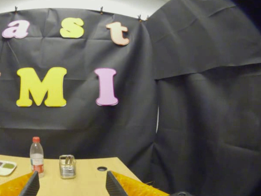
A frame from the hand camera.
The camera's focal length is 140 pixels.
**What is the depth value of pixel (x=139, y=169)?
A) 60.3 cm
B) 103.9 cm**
B

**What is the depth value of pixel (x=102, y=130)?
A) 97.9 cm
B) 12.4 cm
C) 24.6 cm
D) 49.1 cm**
A

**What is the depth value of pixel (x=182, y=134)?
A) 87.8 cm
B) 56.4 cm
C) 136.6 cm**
A

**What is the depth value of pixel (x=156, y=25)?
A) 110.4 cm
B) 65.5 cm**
A

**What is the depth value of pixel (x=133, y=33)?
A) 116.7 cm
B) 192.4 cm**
A

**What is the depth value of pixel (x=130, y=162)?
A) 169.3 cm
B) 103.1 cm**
B

